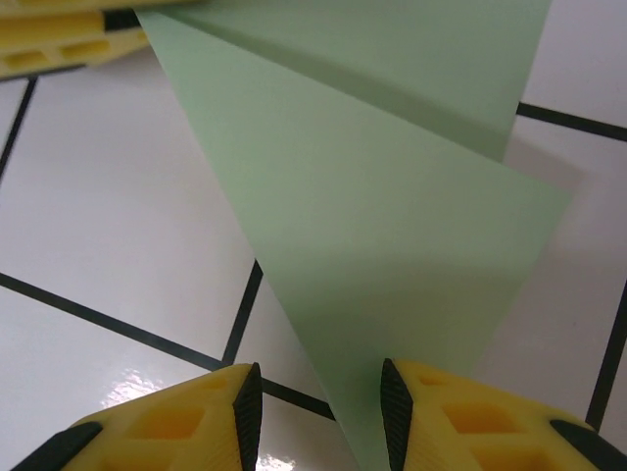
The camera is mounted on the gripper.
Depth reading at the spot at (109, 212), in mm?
128 millimeters

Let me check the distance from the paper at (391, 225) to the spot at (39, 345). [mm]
121 millimeters

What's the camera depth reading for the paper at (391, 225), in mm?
112 millimeters

